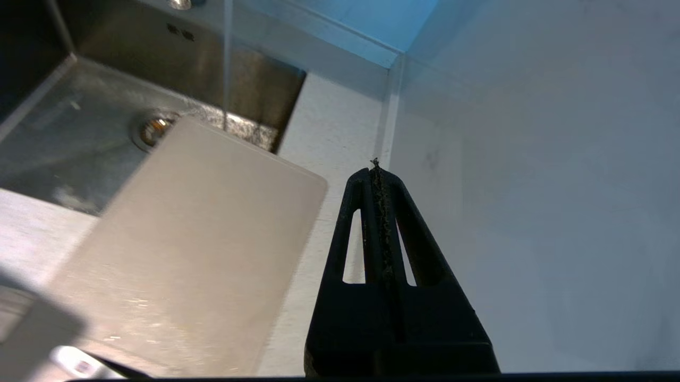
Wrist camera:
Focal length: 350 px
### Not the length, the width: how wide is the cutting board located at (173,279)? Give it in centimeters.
24.8

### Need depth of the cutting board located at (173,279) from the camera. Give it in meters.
0.419

